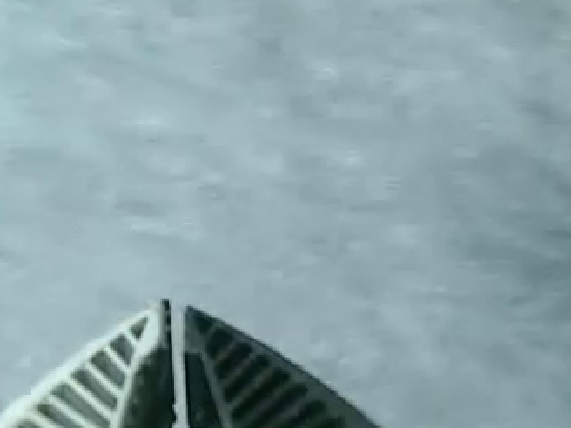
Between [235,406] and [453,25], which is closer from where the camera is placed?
[235,406]

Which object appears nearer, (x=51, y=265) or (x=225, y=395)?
(x=225, y=395)

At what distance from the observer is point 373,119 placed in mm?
213

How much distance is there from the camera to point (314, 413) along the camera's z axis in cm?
10.3

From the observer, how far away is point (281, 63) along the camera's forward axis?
0.723ft

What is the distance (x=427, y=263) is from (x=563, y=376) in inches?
1.68

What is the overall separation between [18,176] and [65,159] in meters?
0.018

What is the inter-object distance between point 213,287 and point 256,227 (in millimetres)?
22

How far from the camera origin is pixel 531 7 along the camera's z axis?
0.205 metres

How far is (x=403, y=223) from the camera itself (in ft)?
0.693

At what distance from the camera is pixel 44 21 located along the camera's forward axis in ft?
0.797

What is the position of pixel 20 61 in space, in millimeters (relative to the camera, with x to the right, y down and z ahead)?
(-83, -48, 245)

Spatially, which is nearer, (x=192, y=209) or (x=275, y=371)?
(x=275, y=371)

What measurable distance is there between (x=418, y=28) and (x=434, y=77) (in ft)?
0.045

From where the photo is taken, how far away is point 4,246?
245mm

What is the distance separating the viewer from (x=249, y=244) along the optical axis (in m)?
0.222

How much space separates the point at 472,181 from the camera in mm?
207

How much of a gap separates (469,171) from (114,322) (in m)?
0.111

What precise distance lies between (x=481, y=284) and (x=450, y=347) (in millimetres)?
18

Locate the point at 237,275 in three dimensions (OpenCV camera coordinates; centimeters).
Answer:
(-1.4, 1.8, 22.3)

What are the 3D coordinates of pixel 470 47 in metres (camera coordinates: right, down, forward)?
(0.047, -0.043, 0.208)
